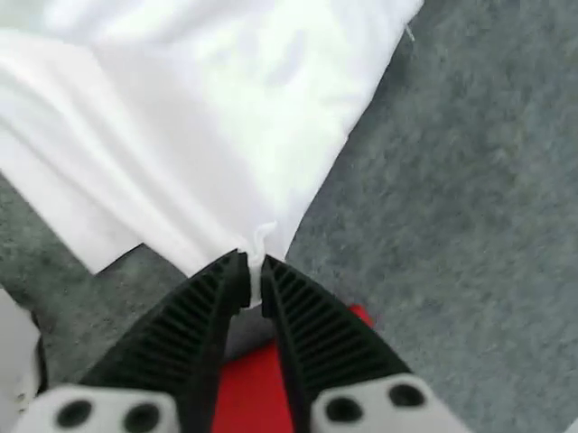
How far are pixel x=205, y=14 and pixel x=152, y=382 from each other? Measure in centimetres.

The direct distance between pixel x=205, y=14 and pixel x=152, y=382 works out to 15.6 centimeters.

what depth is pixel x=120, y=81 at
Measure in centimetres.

Looking through the camera, pixel x=120, y=81 is about 17.9 centimeters away.

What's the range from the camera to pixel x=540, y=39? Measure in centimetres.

In this image, the depth of pixel x=540, y=39 is roughly 23.7 centimeters.

